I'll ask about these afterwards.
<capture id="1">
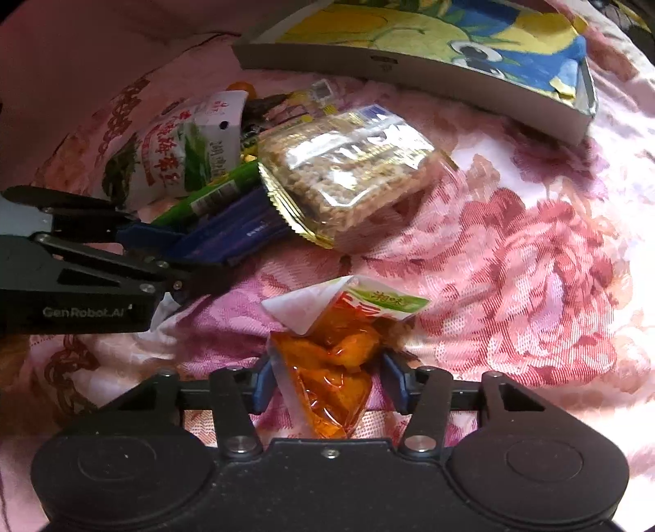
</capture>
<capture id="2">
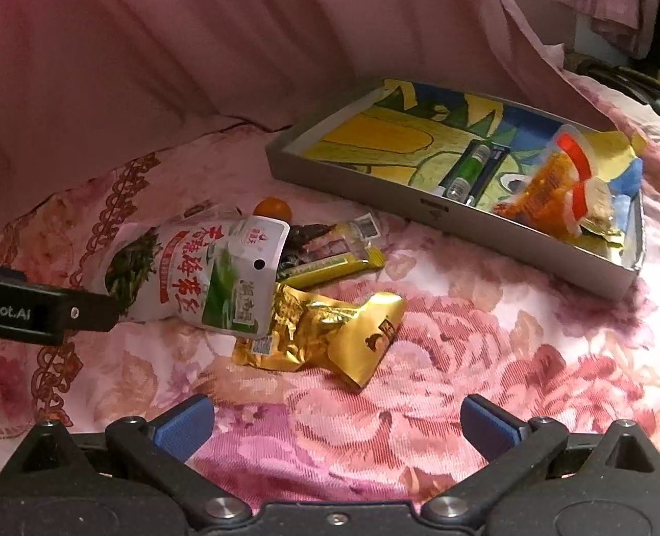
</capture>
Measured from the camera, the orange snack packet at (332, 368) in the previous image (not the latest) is 13.9 cm away.
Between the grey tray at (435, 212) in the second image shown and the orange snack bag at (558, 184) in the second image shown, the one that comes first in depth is the orange snack bag.
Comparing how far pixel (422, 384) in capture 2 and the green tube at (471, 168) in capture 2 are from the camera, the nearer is pixel (422, 384) in capture 2.
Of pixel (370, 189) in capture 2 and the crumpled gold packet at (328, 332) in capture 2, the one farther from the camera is pixel (370, 189) in capture 2.
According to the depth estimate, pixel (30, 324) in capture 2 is 10.2 cm from the camera.
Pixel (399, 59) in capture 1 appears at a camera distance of 18.5 cm.
